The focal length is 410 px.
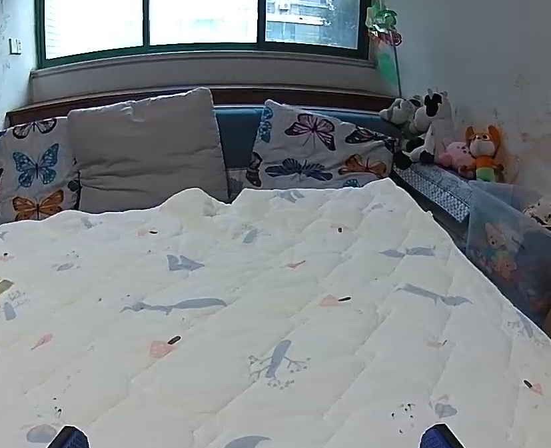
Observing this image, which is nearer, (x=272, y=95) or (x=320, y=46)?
(x=272, y=95)

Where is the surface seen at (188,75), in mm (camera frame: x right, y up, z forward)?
(-476, 873, 2232)

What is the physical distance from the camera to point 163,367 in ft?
1.02

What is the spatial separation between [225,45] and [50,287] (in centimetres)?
227.4

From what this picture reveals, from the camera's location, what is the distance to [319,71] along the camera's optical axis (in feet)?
7.75

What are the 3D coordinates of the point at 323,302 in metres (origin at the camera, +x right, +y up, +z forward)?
(0.049, -0.079, 0.413)

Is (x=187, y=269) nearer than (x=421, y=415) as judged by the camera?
No

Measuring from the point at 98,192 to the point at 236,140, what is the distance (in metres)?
0.60

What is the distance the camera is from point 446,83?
5.693 feet

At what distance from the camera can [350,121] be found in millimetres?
1854

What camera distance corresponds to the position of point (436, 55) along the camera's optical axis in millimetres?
1784

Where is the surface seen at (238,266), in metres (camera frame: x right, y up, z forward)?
(-0.042, -0.049, 0.474)

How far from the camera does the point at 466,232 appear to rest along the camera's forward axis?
1316 mm

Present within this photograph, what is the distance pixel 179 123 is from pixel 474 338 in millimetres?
1424

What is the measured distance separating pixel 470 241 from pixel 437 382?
1068 mm

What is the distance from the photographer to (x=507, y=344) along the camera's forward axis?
1.179ft

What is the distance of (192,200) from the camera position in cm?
63.5

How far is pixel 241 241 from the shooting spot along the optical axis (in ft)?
1.77

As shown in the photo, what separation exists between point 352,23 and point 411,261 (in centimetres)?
240.4

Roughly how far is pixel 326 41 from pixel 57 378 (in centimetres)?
260.3

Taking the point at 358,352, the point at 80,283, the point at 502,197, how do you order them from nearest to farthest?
the point at 358,352 < the point at 80,283 < the point at 502,197

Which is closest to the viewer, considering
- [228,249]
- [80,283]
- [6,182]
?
[80,283]

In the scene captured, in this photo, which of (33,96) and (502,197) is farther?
(33,96)
